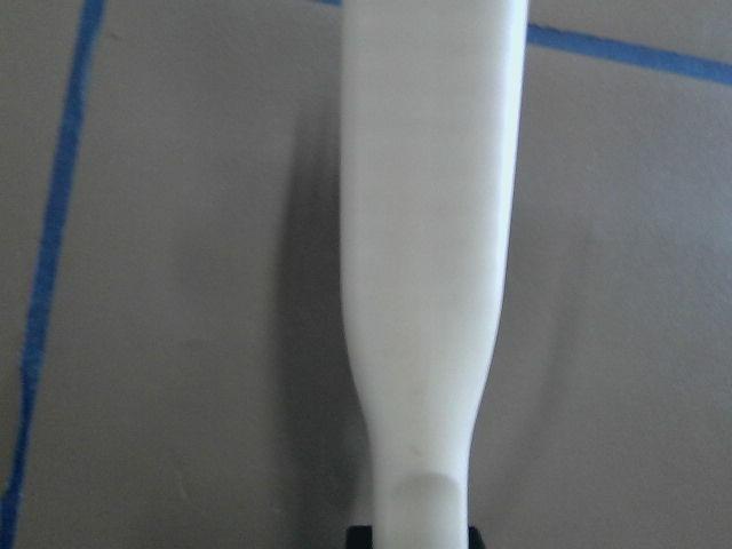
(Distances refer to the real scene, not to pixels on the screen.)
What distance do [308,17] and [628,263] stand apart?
0.632ft

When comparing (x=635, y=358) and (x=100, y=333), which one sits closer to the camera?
(x=100, y=333)

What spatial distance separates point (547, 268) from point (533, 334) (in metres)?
0.033

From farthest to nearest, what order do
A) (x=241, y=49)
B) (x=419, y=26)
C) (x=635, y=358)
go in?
(x=635, y=358), (x=241, y=49), (x=419, y=26)

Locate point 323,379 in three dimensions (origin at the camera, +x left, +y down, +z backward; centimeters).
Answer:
(2.1, 5.1, -25.3)

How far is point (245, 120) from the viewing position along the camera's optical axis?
0.242 m

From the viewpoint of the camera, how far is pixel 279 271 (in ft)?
0.815

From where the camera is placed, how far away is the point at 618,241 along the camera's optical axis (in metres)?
0.259

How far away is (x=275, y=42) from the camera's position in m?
0.241

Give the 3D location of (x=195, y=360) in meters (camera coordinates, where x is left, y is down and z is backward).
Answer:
(0.081, 0.041, -0.248)

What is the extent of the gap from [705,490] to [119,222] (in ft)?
1.048

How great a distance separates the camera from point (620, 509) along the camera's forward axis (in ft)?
0.882

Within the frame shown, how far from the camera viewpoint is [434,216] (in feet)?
0.476

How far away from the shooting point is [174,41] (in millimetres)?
238

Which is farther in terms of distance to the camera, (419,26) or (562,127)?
(562,127)

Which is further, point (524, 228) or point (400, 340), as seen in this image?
point (524, 228)

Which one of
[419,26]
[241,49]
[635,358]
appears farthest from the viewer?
[635,358]

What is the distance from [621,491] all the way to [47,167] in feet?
1.041

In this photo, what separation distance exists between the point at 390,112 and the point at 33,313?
19.6 centimetres

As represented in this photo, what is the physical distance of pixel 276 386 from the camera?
0.252 meters

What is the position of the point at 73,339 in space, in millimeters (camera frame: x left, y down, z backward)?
(135, 31, -243)

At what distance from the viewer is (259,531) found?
25.6 centimetres

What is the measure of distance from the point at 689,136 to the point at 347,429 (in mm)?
220
